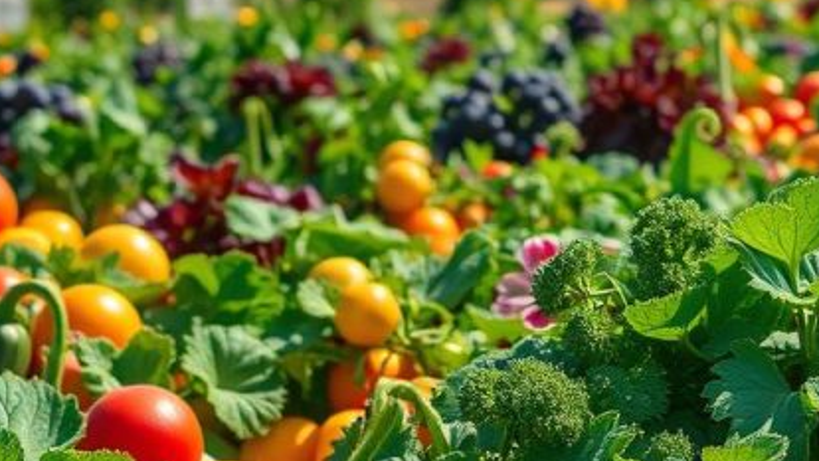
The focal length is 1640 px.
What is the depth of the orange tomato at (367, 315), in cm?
271.3
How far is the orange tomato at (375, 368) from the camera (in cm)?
278.9
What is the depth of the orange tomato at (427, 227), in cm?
374.5
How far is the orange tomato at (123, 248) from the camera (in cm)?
332.0
